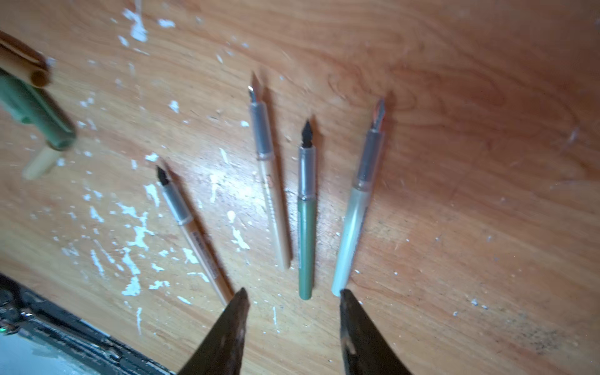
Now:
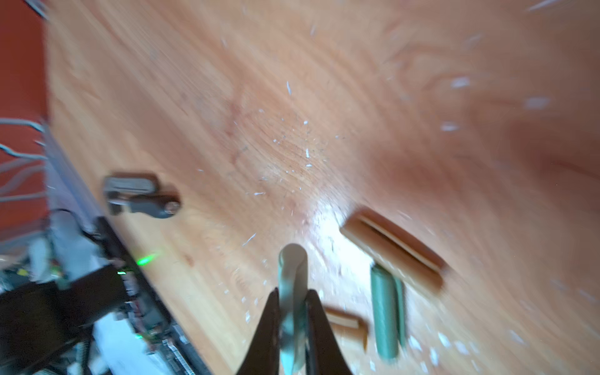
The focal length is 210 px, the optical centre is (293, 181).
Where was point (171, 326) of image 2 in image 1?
[23, 294]
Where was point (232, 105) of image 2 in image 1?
out of view
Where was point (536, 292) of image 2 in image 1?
[70, 16]
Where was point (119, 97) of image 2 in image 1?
out of view
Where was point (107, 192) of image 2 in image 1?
out of view
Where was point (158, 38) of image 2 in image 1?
out of view
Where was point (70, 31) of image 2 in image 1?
out of view
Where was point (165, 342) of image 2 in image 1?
[26, 316]
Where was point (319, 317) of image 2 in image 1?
on the gripper
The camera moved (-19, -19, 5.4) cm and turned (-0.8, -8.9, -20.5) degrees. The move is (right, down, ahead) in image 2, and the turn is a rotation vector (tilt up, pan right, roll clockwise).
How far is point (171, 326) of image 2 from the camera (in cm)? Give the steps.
In image 1: (23, 294)
Lens distortion: small, but non-square pixels can throw off triangulation
Depth ≈ 31.2 cm
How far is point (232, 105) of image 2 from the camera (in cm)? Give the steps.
In image 1: out of view, so can't triangulate
Depth ≈ 15.9 cm
